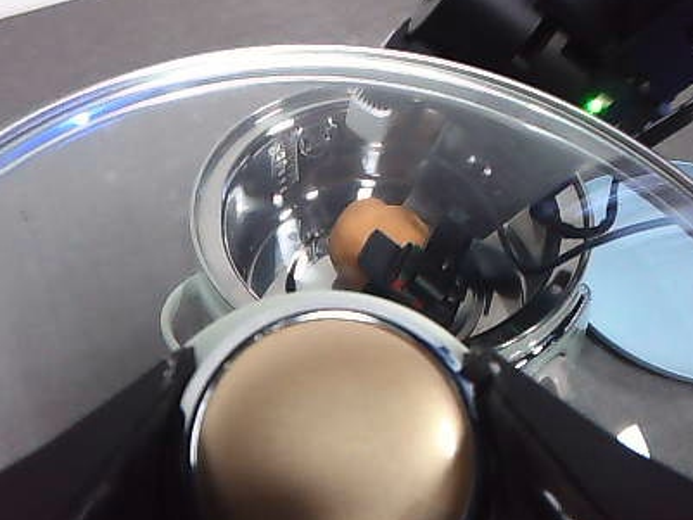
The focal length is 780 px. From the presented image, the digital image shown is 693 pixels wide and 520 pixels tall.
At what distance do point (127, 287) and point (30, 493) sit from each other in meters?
0.402

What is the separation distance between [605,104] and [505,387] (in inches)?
11.08

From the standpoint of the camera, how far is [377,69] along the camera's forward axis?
0.666ft

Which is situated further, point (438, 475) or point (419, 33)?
point (419, 33)

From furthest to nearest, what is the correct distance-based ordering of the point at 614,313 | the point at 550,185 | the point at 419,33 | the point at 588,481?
the point at 614,313
the point at 419,33
the point at 550,185
the point at 588,481

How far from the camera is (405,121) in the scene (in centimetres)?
22.3

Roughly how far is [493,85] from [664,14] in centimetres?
16.7

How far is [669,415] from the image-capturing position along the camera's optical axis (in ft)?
1.726

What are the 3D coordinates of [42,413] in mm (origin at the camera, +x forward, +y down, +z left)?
(491, 95, 188)

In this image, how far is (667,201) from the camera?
0.610ft

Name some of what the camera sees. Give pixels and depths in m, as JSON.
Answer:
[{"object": "lid", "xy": [26, 265], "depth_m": 0.515}]

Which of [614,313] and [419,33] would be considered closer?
[419,33]

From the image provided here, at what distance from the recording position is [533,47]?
0.356m

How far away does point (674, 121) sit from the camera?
37.8cm

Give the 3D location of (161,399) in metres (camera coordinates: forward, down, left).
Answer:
(0.110, 0.019, 0.026)

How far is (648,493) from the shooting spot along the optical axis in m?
0.085

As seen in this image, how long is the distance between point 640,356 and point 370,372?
47.2 cm

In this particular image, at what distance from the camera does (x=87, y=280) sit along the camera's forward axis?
0.505 m
